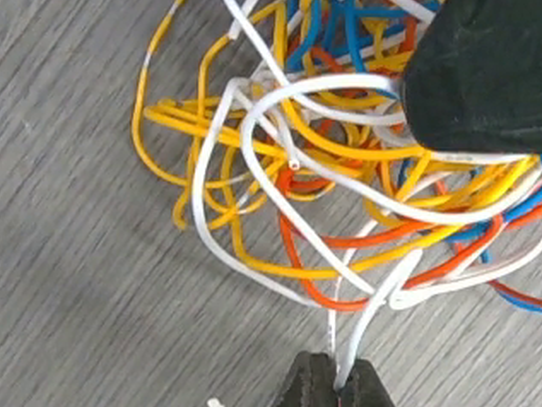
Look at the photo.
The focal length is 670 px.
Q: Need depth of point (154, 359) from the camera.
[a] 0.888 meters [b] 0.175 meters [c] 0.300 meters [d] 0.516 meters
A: [b]
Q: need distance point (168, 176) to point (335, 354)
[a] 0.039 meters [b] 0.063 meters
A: [b]
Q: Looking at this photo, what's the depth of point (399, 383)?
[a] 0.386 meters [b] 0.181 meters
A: [b]
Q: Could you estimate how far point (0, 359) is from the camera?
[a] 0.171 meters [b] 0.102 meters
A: [a]
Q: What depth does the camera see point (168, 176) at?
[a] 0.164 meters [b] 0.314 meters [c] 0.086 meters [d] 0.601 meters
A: [a]
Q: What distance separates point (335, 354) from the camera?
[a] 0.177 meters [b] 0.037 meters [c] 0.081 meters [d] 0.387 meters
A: [a]
